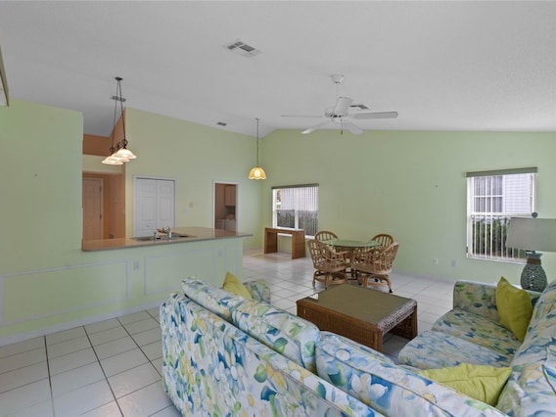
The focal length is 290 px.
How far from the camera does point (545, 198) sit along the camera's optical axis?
13.3 feet

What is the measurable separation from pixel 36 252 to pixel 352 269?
438 centimetres

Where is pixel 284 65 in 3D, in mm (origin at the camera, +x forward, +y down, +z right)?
(3058, -1526, 73)

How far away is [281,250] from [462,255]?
182 inches

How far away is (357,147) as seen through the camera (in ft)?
20.7

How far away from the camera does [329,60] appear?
274 cm

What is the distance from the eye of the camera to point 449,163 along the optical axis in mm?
4982

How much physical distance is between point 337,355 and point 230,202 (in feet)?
30.5

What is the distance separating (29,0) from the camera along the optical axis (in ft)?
8.07

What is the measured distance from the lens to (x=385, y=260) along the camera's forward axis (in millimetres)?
4434

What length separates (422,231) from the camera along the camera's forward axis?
5.38m

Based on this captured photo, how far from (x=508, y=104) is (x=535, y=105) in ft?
0.80

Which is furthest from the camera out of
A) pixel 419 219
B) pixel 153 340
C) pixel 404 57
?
pixel 419 219

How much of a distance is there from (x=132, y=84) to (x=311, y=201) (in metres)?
4.61

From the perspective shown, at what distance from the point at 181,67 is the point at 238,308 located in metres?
3.19

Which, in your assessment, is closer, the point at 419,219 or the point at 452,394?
the point at 452,394

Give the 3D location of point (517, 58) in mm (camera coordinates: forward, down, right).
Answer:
(2129, -1150, 1834)

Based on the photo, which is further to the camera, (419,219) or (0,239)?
(419,219)

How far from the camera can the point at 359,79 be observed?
310 cm

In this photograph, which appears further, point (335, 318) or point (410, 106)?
point (410, 106)

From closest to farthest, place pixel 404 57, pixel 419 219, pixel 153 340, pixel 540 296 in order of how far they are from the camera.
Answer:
pixel 540 296 < pixel 404 57 < pixel 153 340 < pixel 419 219

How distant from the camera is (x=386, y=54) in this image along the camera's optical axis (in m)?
2.45

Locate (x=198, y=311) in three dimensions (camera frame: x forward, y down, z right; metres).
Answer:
(1.67, 0.59, -0.46)
